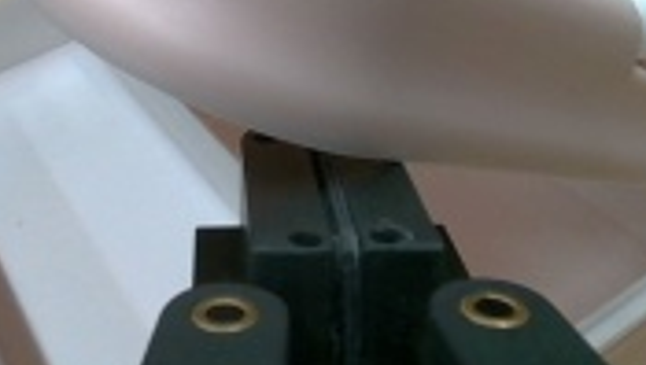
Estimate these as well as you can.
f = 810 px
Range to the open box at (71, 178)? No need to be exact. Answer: 241 mm
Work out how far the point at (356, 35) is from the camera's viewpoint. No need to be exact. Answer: 78 mm
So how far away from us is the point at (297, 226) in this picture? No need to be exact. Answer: 81 mm
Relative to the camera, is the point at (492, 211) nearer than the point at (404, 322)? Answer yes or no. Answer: no
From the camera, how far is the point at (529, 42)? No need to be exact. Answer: 87 mm
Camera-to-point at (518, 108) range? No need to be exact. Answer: 92 mm
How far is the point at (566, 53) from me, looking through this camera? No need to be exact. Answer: 91 mm
